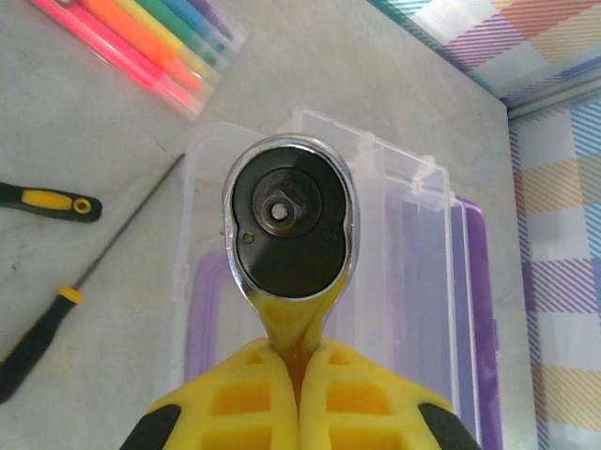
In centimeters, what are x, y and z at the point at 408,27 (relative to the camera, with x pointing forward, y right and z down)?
(51.4, 16.0, -28.0)

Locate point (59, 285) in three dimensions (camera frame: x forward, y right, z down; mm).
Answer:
(210, -135, 34)

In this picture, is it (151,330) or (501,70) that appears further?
(501,70)

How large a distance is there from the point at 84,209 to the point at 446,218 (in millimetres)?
221

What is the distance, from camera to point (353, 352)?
0.083 meters

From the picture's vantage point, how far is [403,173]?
235 millimetres

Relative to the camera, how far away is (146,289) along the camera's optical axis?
0.782 feet

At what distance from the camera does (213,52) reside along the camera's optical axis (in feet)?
0.926

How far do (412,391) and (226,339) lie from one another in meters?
0.219

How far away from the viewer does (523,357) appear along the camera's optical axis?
55.8cm

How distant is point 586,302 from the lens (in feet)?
1.931

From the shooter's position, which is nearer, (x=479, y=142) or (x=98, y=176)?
(x=98, y=176)

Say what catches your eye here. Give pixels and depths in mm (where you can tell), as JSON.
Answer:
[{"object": "clear lid", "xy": [404, 281]}, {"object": "ratchet wrench", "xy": [289, 220], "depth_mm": 82}]

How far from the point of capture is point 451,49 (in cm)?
55.9

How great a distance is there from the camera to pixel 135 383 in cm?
22.6

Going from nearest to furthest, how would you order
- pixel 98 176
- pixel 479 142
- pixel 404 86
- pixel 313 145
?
pixel 313 145 < pixel 98 176 < pixel 404 86 < pixel 479 142

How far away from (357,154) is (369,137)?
0.011m

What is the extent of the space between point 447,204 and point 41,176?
0.247m
